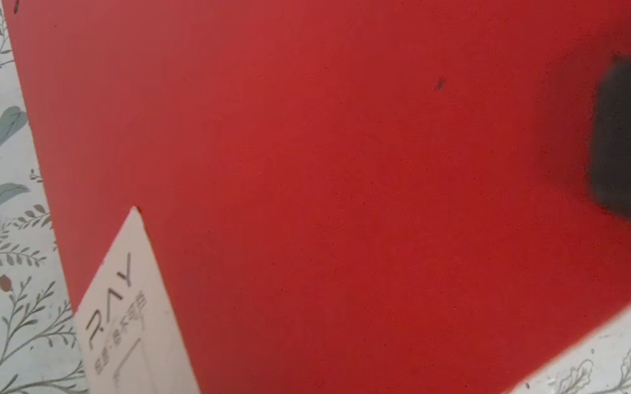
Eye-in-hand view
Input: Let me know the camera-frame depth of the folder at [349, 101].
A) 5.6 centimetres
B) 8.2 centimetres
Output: B
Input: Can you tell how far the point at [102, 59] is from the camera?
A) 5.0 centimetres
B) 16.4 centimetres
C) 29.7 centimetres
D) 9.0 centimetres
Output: B
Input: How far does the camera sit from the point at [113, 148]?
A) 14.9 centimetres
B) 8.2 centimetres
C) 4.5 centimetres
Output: A
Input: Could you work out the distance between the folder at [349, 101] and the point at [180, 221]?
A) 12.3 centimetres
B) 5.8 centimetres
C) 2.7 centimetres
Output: B
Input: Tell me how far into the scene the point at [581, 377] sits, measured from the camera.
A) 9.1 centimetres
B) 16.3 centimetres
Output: B
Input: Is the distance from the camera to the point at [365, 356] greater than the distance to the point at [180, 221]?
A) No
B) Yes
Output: A
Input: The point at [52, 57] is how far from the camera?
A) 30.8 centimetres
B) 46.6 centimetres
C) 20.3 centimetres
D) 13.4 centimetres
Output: C
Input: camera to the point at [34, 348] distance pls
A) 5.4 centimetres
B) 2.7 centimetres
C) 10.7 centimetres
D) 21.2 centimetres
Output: D
